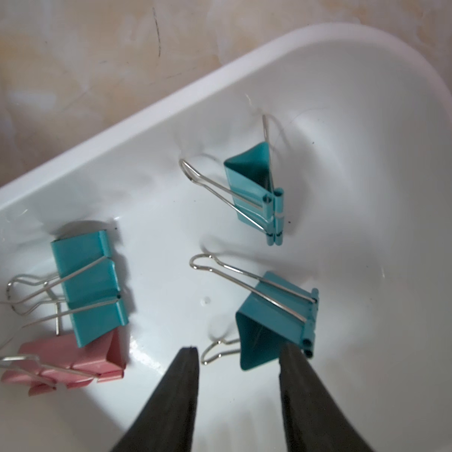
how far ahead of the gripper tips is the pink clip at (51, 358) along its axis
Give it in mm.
26mm.
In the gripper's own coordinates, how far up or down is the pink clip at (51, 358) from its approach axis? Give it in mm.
The gripper's vertical error to the pink clip at (51, 358), expressed in its own frame, is 32mm down.
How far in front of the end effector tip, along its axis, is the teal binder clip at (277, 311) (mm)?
Close to 25mm.
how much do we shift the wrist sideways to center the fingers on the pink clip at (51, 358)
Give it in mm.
99mm left to line up with the pink clip at (51, 358).
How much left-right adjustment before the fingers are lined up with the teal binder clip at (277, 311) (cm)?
Roughly 1.9cm right.
